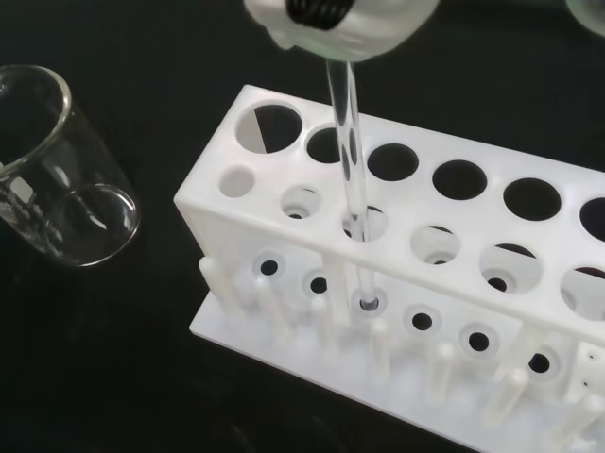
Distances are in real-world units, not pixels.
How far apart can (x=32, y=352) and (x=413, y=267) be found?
22.2cm

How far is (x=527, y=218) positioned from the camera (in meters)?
0.326

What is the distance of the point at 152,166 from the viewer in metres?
0.378

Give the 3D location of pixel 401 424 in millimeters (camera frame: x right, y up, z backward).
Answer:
(46, -95, -279)

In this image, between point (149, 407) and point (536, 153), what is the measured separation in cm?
26.2

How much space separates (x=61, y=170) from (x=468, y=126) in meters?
0.238

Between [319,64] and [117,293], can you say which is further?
[319,64]

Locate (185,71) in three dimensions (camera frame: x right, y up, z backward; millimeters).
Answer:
(-86, 113, -420)

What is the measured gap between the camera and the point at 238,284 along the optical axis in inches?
12.41

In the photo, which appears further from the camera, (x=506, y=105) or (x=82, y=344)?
(x=506, y=105)

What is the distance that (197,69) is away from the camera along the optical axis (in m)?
0.420

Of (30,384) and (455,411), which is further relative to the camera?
(30,384)

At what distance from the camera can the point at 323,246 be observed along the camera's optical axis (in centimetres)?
22.9

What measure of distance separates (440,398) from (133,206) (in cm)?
20.7

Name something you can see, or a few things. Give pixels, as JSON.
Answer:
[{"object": "white test tube rack", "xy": [398, 284]}, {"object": "clear beaker", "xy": [52, 170]}]

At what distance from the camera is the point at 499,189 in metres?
0.233

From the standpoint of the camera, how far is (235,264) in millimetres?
324

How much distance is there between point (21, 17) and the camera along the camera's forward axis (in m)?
0.474
